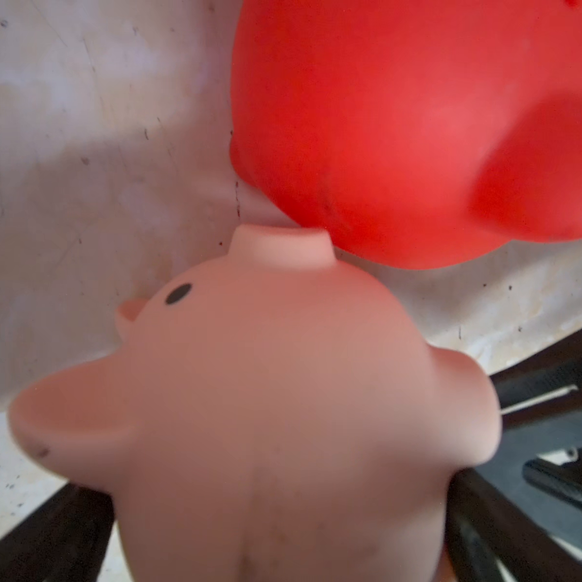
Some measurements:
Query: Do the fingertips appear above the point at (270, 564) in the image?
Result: yes
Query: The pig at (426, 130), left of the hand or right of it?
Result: right
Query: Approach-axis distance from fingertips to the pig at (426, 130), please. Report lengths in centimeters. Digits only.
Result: 1.7
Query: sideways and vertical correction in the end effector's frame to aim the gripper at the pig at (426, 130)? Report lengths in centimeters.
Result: right 3.3, then up 8.4
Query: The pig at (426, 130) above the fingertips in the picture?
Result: yes
